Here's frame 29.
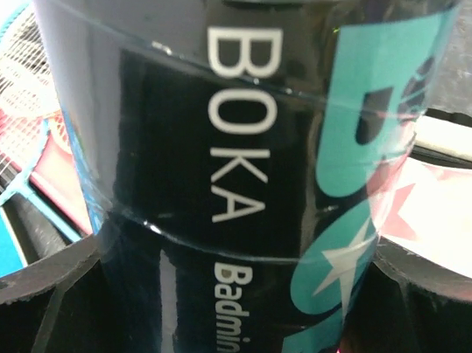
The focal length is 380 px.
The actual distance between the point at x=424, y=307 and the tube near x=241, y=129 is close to 4.4 centimetres.
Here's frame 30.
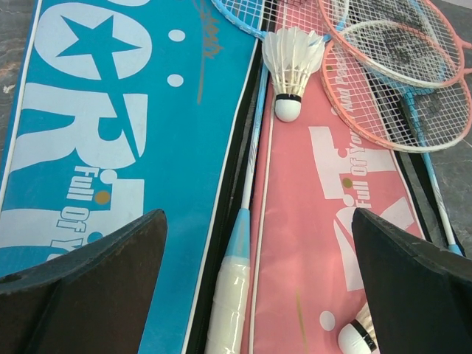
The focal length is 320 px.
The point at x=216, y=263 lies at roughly 25.8 centimetres from the camera.
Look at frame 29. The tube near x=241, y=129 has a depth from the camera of 5.3 centimetres.
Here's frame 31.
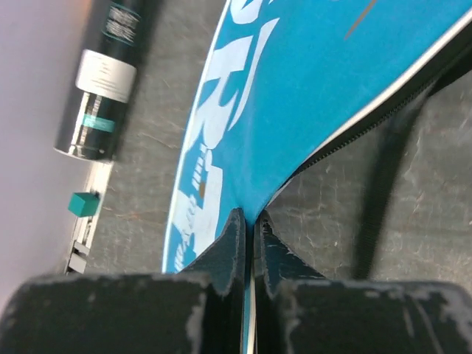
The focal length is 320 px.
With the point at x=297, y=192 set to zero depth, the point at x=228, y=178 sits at -16.2 centimetres.
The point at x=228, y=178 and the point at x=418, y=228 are 20.8 centimetres apart.
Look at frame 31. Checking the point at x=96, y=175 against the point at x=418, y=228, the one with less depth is the point at x=418, y=228.
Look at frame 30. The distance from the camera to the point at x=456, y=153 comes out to 39.7 centimetres.
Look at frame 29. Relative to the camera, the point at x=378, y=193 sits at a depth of 6.9 centimetres.
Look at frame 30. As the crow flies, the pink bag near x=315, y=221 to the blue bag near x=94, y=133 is 21.4 centimetres.
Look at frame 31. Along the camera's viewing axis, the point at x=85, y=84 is 36.1 centimetres out.
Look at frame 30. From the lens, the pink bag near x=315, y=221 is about 29.6 centimetres away.
